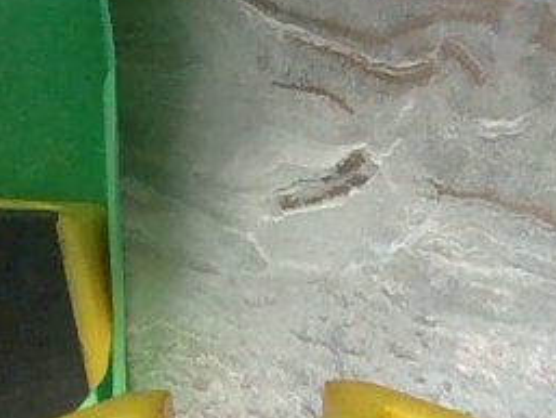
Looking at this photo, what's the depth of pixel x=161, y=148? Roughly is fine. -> About 18 cm.
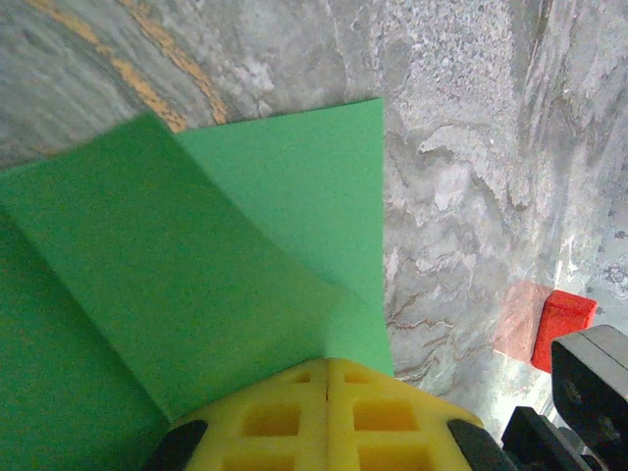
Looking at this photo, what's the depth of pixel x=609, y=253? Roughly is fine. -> About 54 cm.
